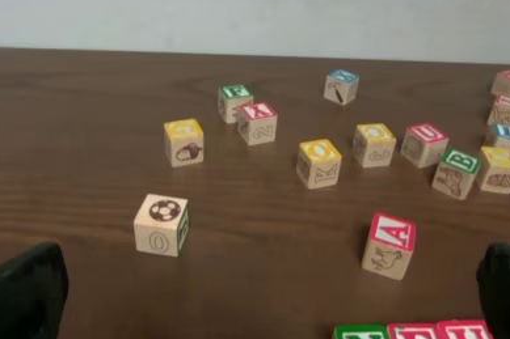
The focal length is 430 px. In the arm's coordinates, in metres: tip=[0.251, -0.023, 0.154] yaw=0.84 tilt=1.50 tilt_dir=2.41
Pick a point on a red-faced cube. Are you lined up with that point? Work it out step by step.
Red-faced cube: pixel (256, 114)
Spot straight below the gripper: below the image
Error right in the image ≈ -0.001 m
Error up in the image ≈ 0.297 m
Image right, in the arm's axes = (cos(yaw), sin(yaw)) = (cos(0.84), sin(0.84)) = (0.667, 0.745)
Image up, in the arm's axes = (-sin(yaw), cos(yaw)) = (-0.745, 0.667)
Move = error right × image right + error up × image up = -0.001 × (0.667, 0.745) + 0.297 × (-0.745, 0.667) = (-0.222, 0.197) m
Goal = tip + move = (0.251, -0.023) + (-0.222, 0.197) = (0.029, 0.174) m
Distance to move = √((-0.222)² + 0.197²) = 0.297 m
Lined up (within 0.02 m)? 0.297 ≥ 0.02, so no
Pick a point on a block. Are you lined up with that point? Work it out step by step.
Block: pixel (163, 219)
Spot straight below the gripper: below the image
Error right in the image ≈ -0.059 m
Error up in the image ≈ 0.148 m
Image right, in the arm's axes = (cos(yaw), sin(yaw)) = (cos(0.84), sin(0.84)) = (0.667, 0.745)
Image up, in the arm's axes = (-sin(yaw), cos(yaw)) = (-0.745, 0.667)
Move = error right × image right + error up × image up = -0.059 × (0.667, 0.745) + 0.148 × (-0.745, 0.667) = (-0.150, 0.055) m
Goal = tip + move = (0.251, -0.023) + (-0.150, 0.055) = (0.101, 0.032) m
Distance to move = √((-0.150)² + 0.055²) = 0.160 m
Lined up (within 0.02 m)? 0.160 ≥ 0.02, so no
